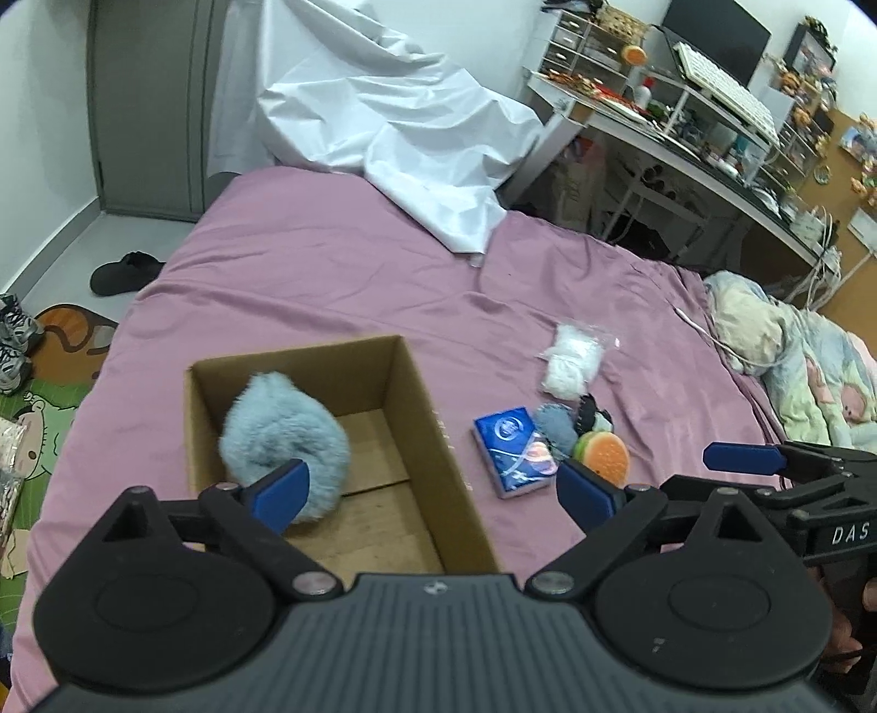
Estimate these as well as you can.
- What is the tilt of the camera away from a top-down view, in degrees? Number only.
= 43
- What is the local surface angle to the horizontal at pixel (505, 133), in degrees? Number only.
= 72
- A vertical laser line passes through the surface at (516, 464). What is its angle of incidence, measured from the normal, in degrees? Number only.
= 10
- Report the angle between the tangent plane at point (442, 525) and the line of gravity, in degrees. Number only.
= 0
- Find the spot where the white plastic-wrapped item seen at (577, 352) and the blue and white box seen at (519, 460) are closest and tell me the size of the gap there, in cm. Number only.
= 5.1
